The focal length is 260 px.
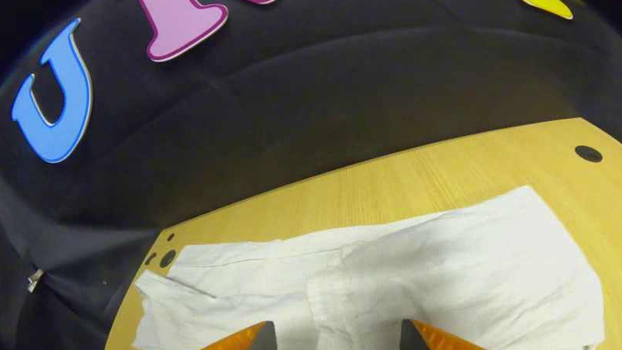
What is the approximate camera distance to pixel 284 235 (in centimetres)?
37.2

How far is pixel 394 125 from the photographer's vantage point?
0.383m

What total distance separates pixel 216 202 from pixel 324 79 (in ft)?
1.223

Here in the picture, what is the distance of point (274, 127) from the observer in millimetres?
385

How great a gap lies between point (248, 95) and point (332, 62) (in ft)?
0.416

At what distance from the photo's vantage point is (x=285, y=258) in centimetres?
30.7

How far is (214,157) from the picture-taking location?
1.393 feet

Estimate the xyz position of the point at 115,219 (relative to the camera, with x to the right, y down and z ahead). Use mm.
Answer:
(-590, 109, 564)

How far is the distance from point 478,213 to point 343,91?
9.93 inches

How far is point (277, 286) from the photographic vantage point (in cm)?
26.9

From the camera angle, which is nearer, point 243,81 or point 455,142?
point 243,81

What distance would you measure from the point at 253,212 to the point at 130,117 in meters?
0.316

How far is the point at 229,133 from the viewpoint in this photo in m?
0.388

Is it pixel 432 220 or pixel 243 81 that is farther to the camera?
pixel 243 81

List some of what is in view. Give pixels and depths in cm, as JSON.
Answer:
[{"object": "light yellow wood-grain table", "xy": [529, 160], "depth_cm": 29.1}, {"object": "gathered elastic waist", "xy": [335, 299], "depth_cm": 20.9}]

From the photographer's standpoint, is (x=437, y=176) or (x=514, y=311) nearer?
(x=514, y=311)

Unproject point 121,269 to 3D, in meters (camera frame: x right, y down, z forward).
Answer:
(-0.559, 0.267, 0.513)

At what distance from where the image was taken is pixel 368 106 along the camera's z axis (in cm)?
35.7
